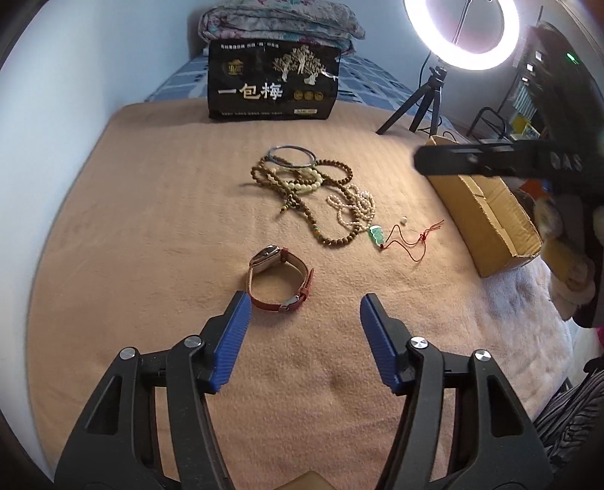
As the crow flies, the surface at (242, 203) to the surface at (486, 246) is 32 centimetres.
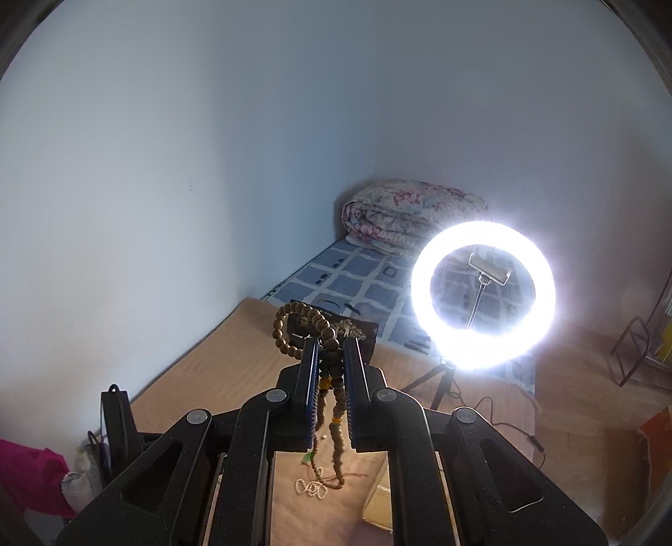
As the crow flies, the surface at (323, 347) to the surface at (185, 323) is 67 centimetres.
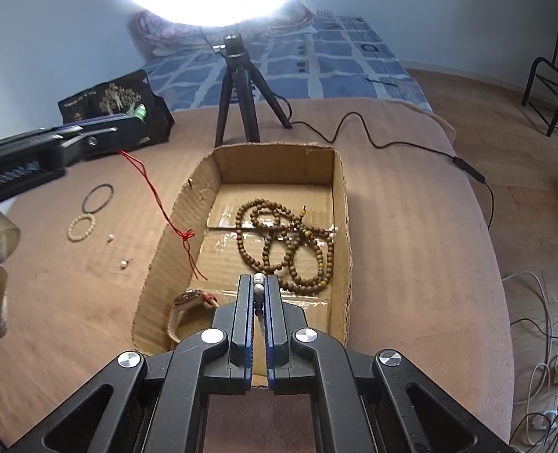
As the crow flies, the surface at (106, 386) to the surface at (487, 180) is 108 centimetres.
